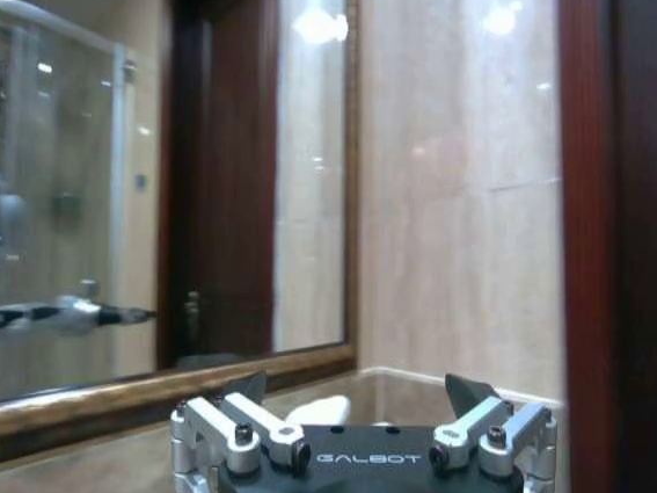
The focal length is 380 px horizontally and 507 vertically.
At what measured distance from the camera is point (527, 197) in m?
0.671

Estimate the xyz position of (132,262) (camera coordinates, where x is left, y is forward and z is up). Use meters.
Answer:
(0.820, 1.597, -0.051)

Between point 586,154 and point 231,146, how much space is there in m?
0.951

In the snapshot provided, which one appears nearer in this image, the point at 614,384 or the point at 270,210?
the point at 614,384

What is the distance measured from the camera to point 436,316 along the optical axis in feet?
2.533

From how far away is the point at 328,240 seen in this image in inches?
37.78

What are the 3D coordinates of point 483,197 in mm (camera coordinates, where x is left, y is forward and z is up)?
(-301, 722, 71)

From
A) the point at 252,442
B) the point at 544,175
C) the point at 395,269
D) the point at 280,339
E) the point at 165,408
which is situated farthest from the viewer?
the point at 280,339

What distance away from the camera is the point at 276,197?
3.555 feet

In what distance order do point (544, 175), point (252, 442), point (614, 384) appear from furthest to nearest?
1. point (544, 175)
2. point (614, 384)
3. point (252, 442)

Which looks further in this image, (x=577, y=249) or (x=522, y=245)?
(x=522, y=245)

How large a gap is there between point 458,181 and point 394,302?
23.8 cm

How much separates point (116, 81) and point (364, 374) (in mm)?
1065

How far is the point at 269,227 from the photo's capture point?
3.624ft

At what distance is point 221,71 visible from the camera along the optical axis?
1083 mm

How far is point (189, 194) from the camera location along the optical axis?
4.532 ft

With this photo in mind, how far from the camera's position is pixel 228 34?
3.265 ft

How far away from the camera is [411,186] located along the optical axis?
0.827 metres

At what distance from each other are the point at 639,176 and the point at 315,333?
701 millimetres

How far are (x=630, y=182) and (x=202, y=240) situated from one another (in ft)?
4.012

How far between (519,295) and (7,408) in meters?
0.721

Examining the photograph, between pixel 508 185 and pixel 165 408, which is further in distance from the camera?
pixel 508 185

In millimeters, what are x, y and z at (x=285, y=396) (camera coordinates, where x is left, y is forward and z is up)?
(72, 633, -189)
